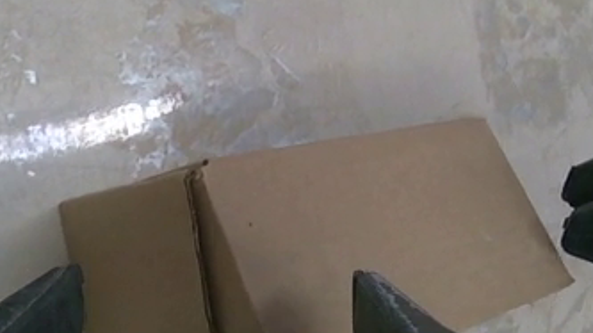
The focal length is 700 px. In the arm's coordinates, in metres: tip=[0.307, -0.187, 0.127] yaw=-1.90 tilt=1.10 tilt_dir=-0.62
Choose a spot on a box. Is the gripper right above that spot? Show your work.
Box: at (219, 262)
Going straight down, the gripper lands at: (59, 288)
Gap right in the image ≈ 0.009 m
Gap up in the image ≈ 0.005 m
Image right, in the arm's axes = (cos(yaw), sin(yaw)) = (cos(-1.90), sin(-1.90)) = (-0.323, -0.946)
Image up, in the arm's axes = (-sin(yaw), cos(yaw)) = (0.946, -0.323)
Move = gap right × image right + gap up × image up = 0.009 × (-0.323, -0.946) + 0.005 × (0.946, -0.323) = (0.002, -0.010) m
Target = tip + move = (0.307, -0.187) + (0.002, -0.010) = (0.309, -0.197) m
Distance to move = √(0.002² + (-0.010)²) = 0.010 m
Lined up (within 0.02 m)? 0.010 < 0.02, so yes
